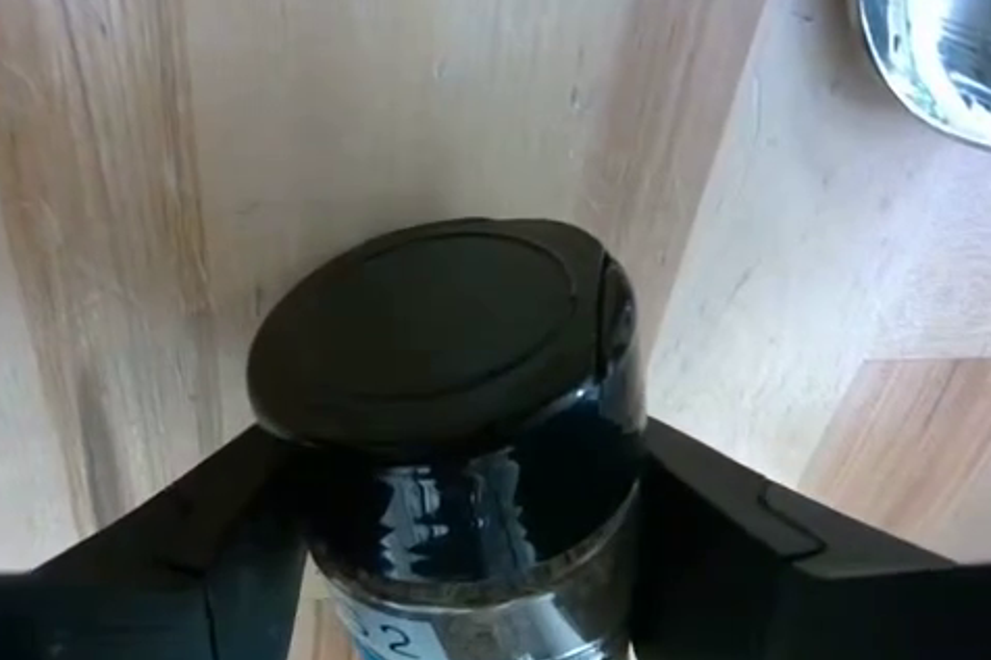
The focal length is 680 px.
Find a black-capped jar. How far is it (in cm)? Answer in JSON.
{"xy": [450, 479], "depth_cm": 6.4}
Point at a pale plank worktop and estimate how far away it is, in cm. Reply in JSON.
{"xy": [46, 223], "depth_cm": 9.1}
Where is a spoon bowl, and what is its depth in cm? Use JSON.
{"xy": [964, 44], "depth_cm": 8.7}
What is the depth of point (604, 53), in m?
0.090
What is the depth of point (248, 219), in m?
0.095
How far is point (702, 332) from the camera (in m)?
0.117
